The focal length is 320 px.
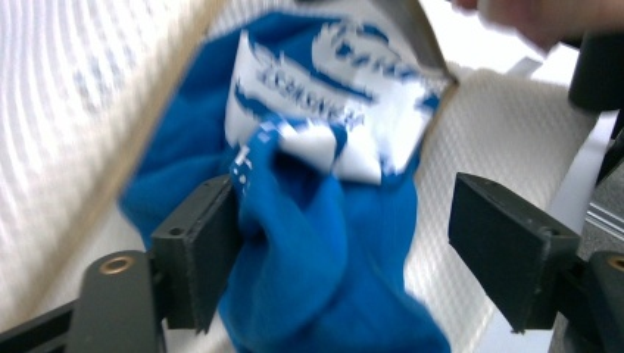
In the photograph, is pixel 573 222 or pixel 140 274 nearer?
pixel 140 274

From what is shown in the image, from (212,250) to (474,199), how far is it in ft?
0.226

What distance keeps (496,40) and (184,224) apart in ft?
1.023

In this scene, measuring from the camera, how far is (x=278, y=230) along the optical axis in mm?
74

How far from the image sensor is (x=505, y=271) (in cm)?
7.5

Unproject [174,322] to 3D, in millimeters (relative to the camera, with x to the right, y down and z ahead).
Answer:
(-29, 30, 66)

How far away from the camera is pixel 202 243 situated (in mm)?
66

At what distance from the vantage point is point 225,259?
3.01 inches

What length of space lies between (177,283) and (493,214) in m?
0.075

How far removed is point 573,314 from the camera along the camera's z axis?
62 mm

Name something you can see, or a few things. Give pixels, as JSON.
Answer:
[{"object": "blue garment", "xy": [308, 293]}]

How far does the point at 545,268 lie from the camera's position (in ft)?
0.213

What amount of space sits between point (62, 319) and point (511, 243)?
9.3cm

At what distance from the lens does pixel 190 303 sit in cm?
6.4

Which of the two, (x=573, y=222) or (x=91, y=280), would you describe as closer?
(x=91, y=280)

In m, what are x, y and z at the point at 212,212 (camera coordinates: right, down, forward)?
(-0.022, 0.008, 0.072)

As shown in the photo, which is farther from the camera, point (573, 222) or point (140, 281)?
point (573, 222)

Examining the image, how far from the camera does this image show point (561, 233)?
0.065 metres
